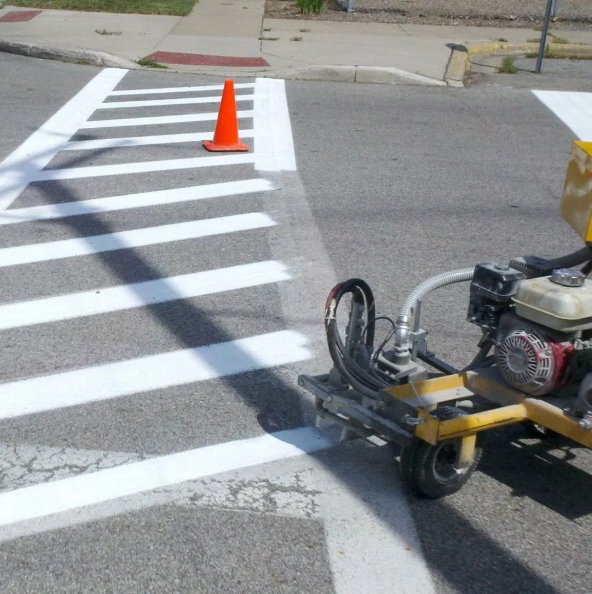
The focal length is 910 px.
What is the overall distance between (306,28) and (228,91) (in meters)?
7.99

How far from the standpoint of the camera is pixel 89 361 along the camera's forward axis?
4.85 m

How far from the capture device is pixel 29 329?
5.19 metres

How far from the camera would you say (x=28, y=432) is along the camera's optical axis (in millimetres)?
4121

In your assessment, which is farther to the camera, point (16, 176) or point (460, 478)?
point (16, 176)

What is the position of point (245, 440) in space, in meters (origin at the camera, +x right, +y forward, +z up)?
(-0.23, 4.12, -0.65)

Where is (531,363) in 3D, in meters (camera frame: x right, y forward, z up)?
(0.93, 3.59, -0.26)

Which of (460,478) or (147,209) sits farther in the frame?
(147,209)

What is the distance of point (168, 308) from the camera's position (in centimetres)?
554

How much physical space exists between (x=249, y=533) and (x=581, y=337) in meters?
1.52

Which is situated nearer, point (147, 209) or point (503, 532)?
point (503, 532)

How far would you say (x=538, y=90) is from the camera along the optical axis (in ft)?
42.2

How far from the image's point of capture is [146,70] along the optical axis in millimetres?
13430

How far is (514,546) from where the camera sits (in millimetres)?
3463

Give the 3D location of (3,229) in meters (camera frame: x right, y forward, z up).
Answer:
(-2.20, 6.80, 0.51)

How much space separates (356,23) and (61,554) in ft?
50.4

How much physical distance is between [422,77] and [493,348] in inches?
369

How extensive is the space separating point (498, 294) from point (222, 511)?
1432mm

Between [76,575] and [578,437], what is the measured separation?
6.33 ft

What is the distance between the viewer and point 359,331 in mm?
4148

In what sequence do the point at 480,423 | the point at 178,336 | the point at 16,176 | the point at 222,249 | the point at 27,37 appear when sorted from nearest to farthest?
1. the point at 480,423
2. the point at 178,336
3. the point at 222,249
4. the point at 16,176
5. the point at 27,37

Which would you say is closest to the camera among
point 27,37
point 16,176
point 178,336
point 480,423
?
point 480,423

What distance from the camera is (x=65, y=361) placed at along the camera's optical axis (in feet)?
15.9
